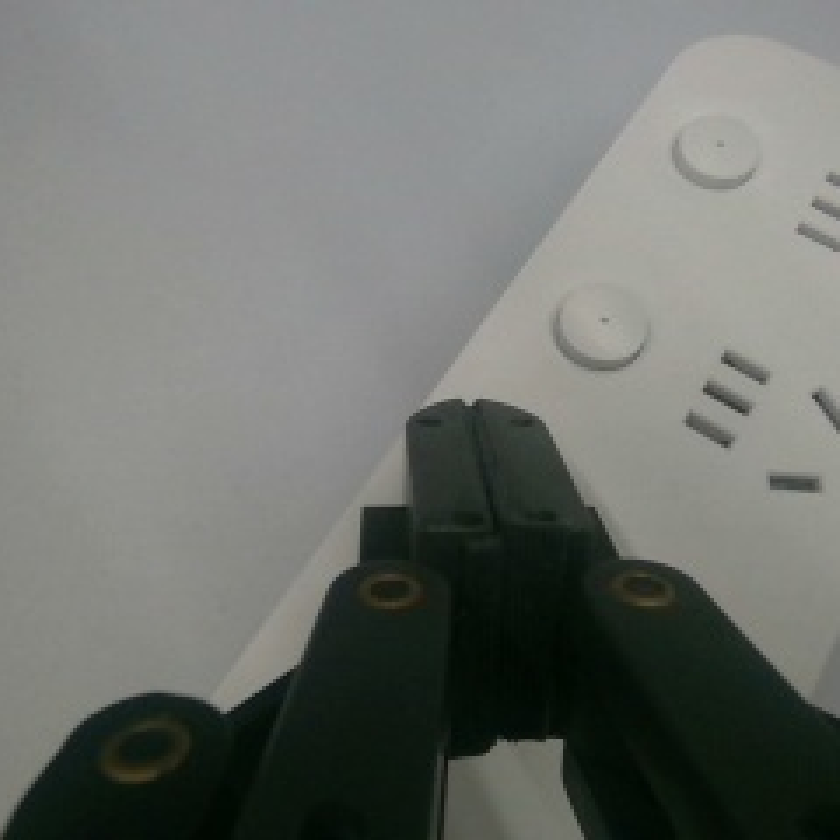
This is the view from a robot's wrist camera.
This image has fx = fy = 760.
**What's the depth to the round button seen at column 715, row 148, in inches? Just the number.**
5.2

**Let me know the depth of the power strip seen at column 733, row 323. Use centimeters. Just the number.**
12.2

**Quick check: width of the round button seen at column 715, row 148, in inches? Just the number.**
0.5

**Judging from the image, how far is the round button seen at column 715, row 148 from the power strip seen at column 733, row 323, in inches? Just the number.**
1.3

